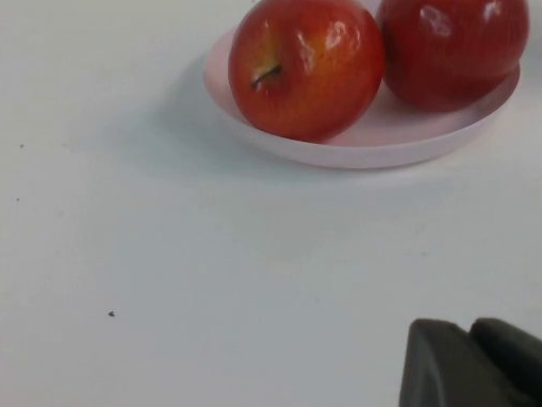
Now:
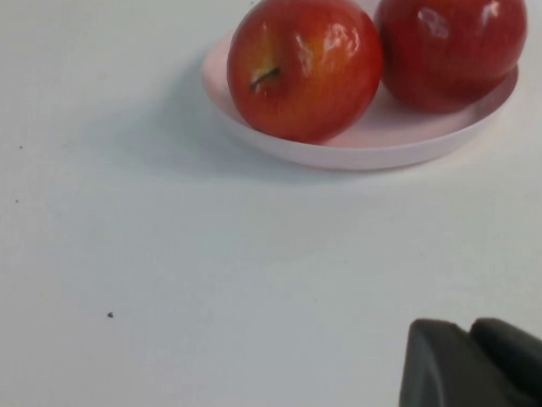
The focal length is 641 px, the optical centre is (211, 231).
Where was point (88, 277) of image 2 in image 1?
[89, 276]
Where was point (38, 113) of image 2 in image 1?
[39, 112]
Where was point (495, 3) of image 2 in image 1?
[497, 2]
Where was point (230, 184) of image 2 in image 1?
[231, 183]
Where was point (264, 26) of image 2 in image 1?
[266, 23]
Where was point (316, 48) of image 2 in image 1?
[318, 46]
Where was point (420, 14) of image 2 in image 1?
[422, 12]
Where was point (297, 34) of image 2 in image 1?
[299, 32]
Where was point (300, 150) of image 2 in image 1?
[302, 149]
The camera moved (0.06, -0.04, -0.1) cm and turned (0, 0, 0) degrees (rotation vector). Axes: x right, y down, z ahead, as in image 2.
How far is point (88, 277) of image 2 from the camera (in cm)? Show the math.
In image 1: (89, 276)
Lens distortion: small
Corrected for the turn = (89, 276) rotated by (0, 0, 0) degrees = (89, 276)
Shift in x = 89 - 88 = 1 px, too small to triangulate
Depth by eye ≈ 30.7 cm
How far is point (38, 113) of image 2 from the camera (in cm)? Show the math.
In image 1: (39, 112)
Lens distortion: small
Corrected for the turn = (39, 112) rotated by (0, 0, 0) degrees = (39, 112)
Shift in x = 39 - 38 = 1 px, too small to triangulate
Depth by eye ≈ 42.0 cm
